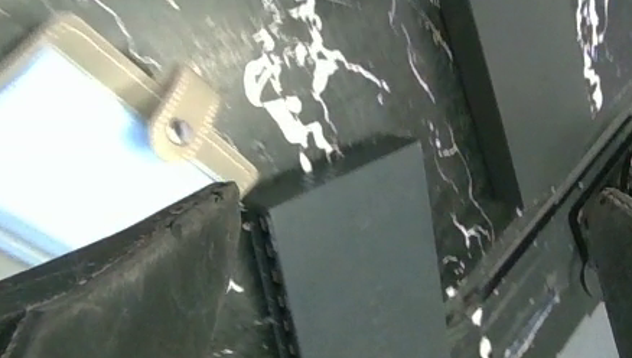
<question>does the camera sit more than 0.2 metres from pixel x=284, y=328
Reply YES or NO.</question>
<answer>YES</answer>
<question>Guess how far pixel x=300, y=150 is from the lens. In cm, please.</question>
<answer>33</answer>
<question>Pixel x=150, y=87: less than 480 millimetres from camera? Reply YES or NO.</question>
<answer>YES</answer>
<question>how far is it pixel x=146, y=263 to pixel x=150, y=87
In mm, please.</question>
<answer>157</answer>
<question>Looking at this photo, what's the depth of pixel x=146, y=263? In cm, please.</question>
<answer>11</answer>
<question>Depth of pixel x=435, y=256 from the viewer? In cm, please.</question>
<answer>37</answer>
